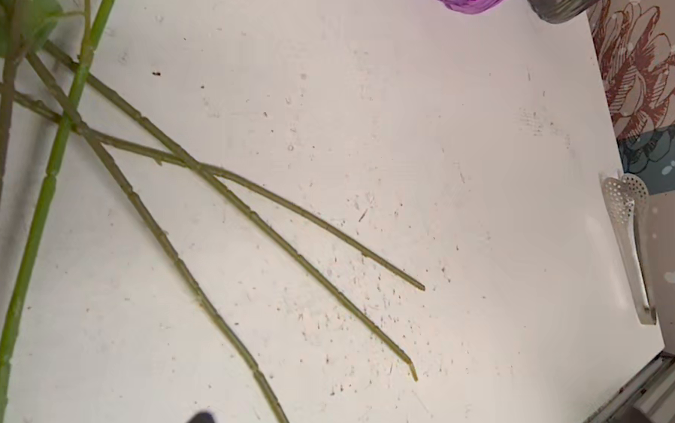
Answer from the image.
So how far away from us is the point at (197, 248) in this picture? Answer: It's 27.7 centimeters away.
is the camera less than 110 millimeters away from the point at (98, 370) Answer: no
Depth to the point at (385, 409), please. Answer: Approximately 33.7 centimeters.
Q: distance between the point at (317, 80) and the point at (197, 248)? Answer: Roughly 13.2 centimeters in a straight line.
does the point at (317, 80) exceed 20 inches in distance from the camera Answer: no
